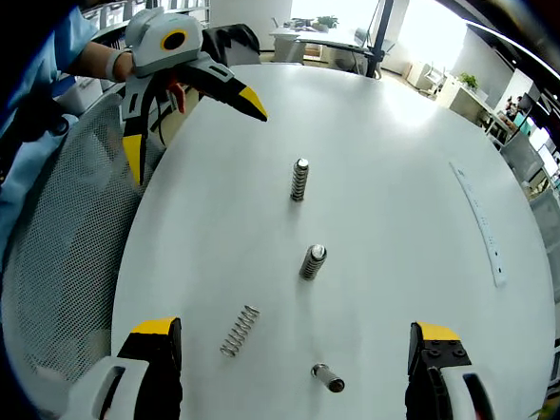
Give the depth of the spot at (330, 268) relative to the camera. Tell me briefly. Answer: Estimated at 20.0 cm.
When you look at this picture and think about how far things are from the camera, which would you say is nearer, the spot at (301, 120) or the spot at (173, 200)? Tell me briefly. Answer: Closer: the spot at (173, 200)
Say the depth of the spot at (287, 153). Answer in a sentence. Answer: That's 29.4 cm.
